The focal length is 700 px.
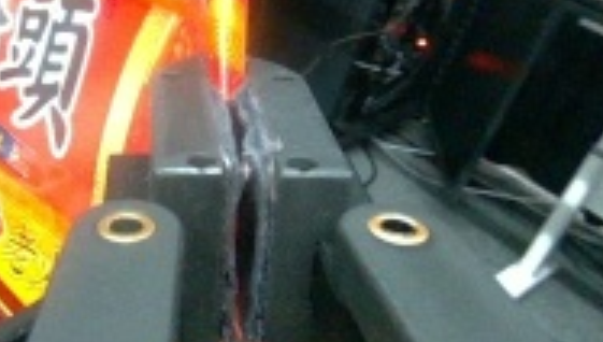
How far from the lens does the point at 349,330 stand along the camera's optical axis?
77mm

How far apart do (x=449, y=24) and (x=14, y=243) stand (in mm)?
2164

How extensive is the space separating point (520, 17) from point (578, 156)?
20.39 inches

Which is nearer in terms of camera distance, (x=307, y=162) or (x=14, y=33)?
(x=307, y=162)

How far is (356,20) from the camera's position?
1.712m

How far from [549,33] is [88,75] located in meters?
1.708

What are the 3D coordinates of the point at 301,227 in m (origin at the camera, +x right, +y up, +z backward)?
(0.000, -0.006, -0.083)

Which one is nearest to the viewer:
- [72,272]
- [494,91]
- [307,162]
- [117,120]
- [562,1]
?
[72,272]

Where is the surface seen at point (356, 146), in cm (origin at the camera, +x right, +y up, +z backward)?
(15.4, 7.6, -218.3)

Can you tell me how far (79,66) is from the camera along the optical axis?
0.424 ft

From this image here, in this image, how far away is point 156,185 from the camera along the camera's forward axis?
3.11 inches

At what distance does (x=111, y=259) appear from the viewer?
0.066m

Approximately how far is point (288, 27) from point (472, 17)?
65.8 centimetres

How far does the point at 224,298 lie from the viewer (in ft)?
0.283

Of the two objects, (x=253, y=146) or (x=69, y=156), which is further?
(x=69, y=156)

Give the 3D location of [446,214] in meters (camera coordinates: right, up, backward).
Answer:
(0.378, -0.111, -2.055)

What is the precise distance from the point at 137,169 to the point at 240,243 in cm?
1.6

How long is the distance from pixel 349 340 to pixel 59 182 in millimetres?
77

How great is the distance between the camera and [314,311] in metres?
0.085

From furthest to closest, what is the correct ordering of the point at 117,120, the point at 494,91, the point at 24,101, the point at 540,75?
the point at 540,75
the point at 494,91
the point at 24,101
the point at 117,120

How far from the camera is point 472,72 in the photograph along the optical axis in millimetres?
2079

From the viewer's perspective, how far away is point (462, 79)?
2.138 meters

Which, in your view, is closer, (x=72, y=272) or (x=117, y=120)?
(x=72, y=272)
